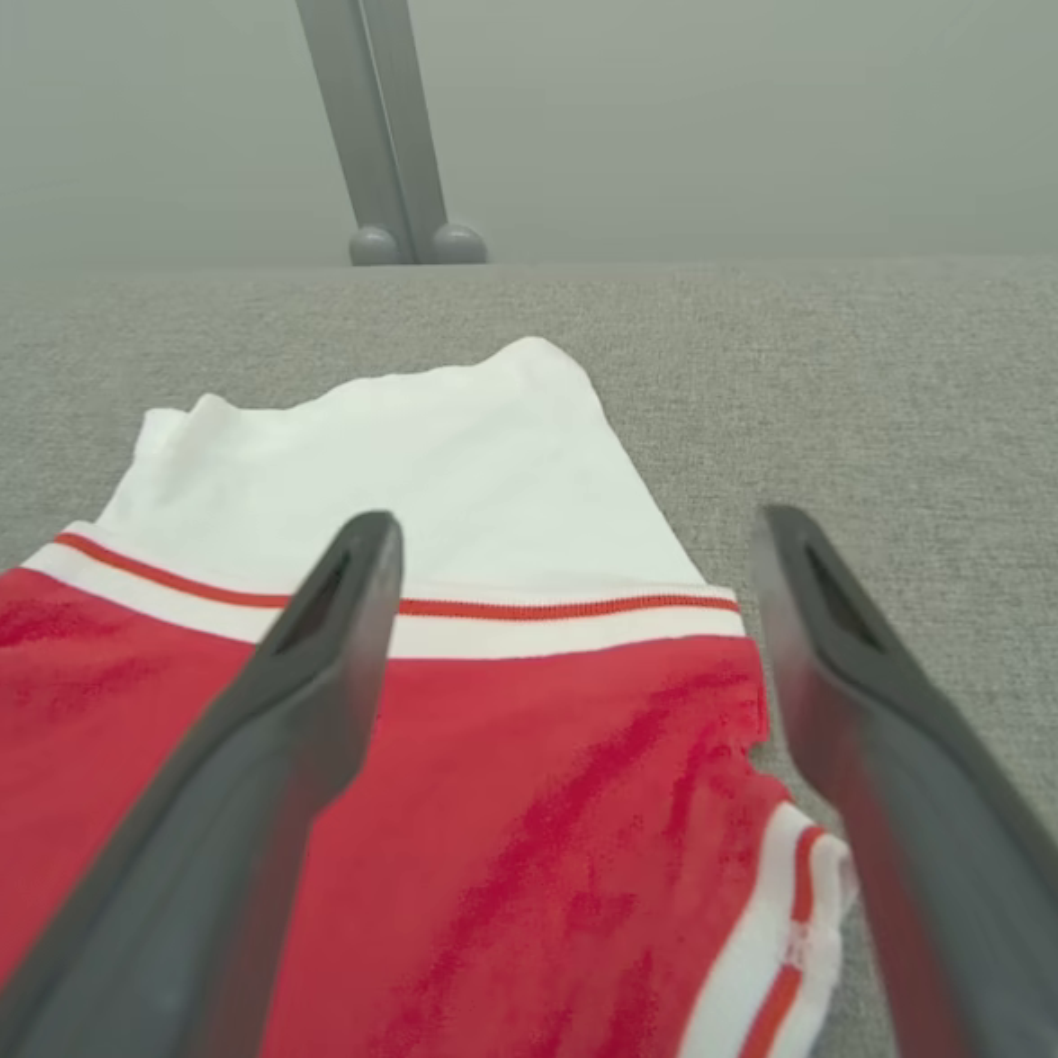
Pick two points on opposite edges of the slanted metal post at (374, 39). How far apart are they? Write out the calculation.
Physical size ≈ 7.3 cm
Edges: (309, 55), (412, 30)
Size in the image = √((412 - 309)² + (55 - 30)²) = 106 px
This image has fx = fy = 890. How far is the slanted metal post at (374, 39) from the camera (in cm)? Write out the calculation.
Distance = focal length · physical size / size in the image = 890 · 7.3 / 106 = 61.3 cm
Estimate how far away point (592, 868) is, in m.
0.15
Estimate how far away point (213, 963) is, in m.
0.06
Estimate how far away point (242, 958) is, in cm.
6.4
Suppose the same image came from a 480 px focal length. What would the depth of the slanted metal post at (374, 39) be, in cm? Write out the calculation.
Distance = focal length · physical size / size in the image = 480 · 7.3 / 106 = 33.1 cm
